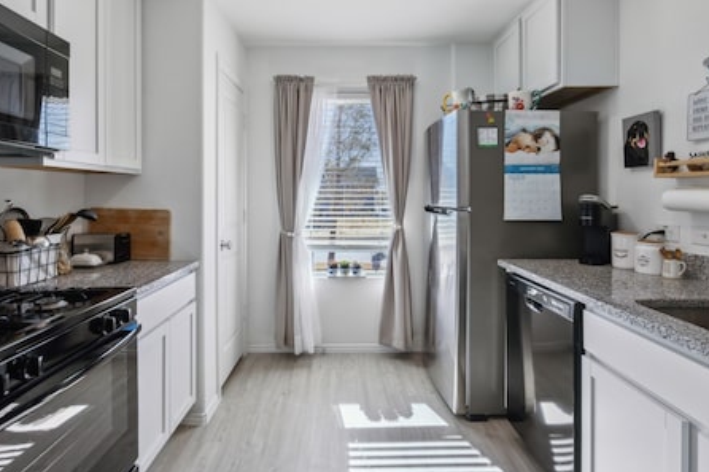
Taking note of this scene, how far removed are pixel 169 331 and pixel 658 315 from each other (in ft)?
6.30

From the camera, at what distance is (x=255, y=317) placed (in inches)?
140

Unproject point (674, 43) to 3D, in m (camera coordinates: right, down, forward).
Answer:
(1.47, -0.89, 2.00)

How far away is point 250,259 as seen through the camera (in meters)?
3.52

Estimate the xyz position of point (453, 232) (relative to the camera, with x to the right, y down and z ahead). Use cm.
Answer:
(57, -3, 257)

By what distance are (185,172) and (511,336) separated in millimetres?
1972

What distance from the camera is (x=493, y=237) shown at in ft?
8.06

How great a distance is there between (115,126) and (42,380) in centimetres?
139

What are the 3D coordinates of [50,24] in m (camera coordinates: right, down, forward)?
(-1.17, -0.82, 1.62)

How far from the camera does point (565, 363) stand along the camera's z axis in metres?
1.82

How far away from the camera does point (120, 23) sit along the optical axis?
7.04ft

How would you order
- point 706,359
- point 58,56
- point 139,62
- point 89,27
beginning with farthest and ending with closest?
1. point 139,62
2. point 89,27
3. point 58,56
4. point 706,359

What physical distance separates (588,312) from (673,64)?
128 centimetres

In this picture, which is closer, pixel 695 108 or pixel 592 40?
pixel 695 108

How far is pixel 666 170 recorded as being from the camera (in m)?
1.94

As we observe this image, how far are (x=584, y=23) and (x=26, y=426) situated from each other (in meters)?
2.94

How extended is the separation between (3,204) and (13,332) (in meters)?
1.04

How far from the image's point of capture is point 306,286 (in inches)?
137

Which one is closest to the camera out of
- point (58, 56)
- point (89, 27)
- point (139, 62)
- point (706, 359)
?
point (706, 359)

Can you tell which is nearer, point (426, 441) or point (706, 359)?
point (706, 359)

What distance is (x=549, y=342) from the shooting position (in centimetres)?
195

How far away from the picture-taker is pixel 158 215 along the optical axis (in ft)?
7.93

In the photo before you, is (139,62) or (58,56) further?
(139,62)
